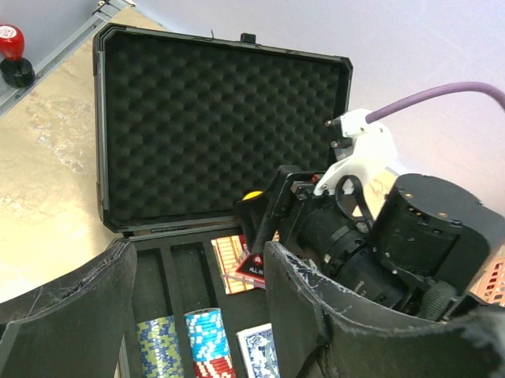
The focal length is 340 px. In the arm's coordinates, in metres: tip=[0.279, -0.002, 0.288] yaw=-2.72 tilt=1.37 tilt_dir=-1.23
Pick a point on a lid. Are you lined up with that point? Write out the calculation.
Lid: pixel (217, 106)
Spot straight below the gripper: (113, 331)
Error right in the picture ~ 0.069 m
Error up in the picture ~ 0.241 m
Picture right, in the arm's axes = (cos(yaw), sin(yaw)) = (cos(-2.72), sin(-2.72)) = (-0.912, -0.409)
Picture up, in the arm's axes = (-sin(yaw), cos(yaw)) = (0.409, -0.912)
Move = error right * picture right + error up * picture up = 0.069 * (-0.912, -0.409) + 0.241 * (0.409, -0.912) = (0.036, -0.248) m
Target = tip + move = (0.279, -0.002) + (0.036, -0.248) = (0.315, -0.250) m
Distance to move = sqrt(0.036**2 + (-0.248)**2) = 0.251 m
Lined up (within 0.02 m)? 0.251 >= 0.02, so no
